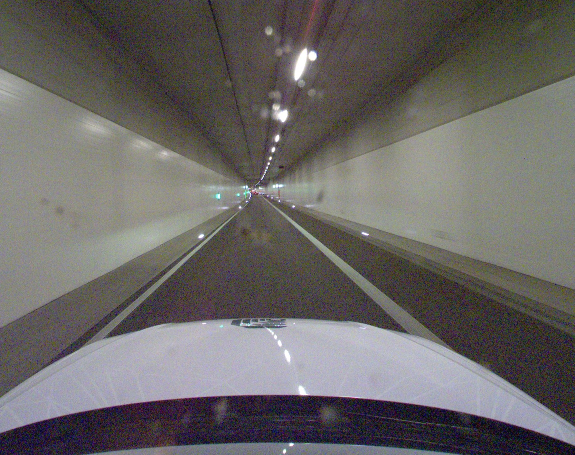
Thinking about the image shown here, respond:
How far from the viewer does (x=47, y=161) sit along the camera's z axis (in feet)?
14.5

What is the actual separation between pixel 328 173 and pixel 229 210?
11.2 m

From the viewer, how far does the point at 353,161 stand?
1605 centimetres

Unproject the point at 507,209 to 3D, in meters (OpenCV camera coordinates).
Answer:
(3.93, -0.36, 6.54)

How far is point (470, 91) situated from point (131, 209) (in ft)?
25.8

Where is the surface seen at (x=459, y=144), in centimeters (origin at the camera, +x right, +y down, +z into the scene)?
(377, -184, 776)

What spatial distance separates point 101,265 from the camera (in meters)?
6.09

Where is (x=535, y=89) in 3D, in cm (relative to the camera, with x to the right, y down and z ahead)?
(392, -220, 559)

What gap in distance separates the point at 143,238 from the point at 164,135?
373 cm

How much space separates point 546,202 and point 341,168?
1294 centimetres

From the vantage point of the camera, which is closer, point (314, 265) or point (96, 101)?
point (96, 101)

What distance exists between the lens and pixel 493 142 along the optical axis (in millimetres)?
6658

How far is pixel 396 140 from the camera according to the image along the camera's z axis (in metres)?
11.1

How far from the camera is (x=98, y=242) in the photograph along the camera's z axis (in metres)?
5.95

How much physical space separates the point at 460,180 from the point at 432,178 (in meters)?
1.21

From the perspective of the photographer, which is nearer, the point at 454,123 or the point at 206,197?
the point at 454,123

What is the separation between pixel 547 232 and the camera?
5.73m

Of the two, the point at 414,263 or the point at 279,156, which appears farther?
the point at 279,156

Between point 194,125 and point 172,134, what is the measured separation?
4225 mm

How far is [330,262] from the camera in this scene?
7649mm

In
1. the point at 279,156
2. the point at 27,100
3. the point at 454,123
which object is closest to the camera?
the point at 27,100

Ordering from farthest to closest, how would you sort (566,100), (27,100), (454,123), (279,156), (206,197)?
(279,156), (206,197), (454,123), (566,100), (27,100)

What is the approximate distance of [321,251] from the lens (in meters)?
9.03
